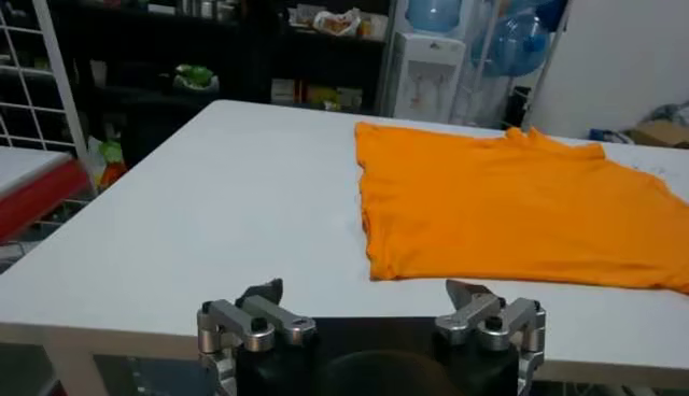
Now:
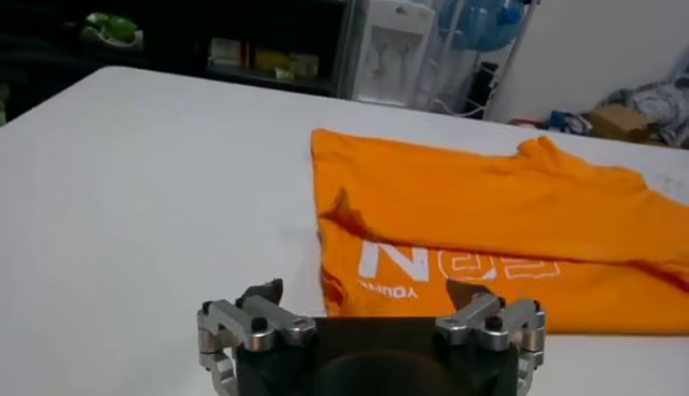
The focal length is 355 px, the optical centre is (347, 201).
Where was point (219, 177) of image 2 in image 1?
[301, 164]
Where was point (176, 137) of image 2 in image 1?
[270, 142]
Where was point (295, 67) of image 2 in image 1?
[342, 99]
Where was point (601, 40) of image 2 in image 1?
[636, 59]
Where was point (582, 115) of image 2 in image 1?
[623, 132]
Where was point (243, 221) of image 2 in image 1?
[320, 186]
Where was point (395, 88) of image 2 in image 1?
[432, 114]
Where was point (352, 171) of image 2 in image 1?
[390, 161]
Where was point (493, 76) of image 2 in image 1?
[527, 99]
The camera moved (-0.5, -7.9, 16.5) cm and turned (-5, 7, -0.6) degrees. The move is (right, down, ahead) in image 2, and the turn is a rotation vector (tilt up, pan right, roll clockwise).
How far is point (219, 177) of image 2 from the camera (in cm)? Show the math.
Same point in image 1: (301, 164)
Lens distortion: small
With the camera's turn undone = (301, 164) rotated by (5, -7, 0.6) degrees = (256, 130)
Parallax in y = 130 - 177 = -47 px
Pixels from centre = 130 - 201 = -71 px
Depth = (focal length * move down - pixels from centre * move ahead) / parallax = (355 * (-7.9) - (-71) * 16.5) / (-47) = (-2804.5 - (-1171.5)) / (-47) = -1633 / (-47) = 34.7 cm
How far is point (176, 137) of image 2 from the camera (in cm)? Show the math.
Same point in image 1: (270, 142)
Lens distortion: small
With the camera's turn undone = (270, 142) rotated by (5, -7, 0.6) degrees = (222, 106)
Parallax in x = 222 - 176 = 46 px
Pixels from centre = 222 - 347 = -125 px
Depth = (focal length * move right - pixels from centre * move ahead) / parallax = (355 * (-0.5) - (-125) * 16.5) / 46 = (-177.5 - (-2062.5)) / 46 = 1885 / 46 = 41.0 cm
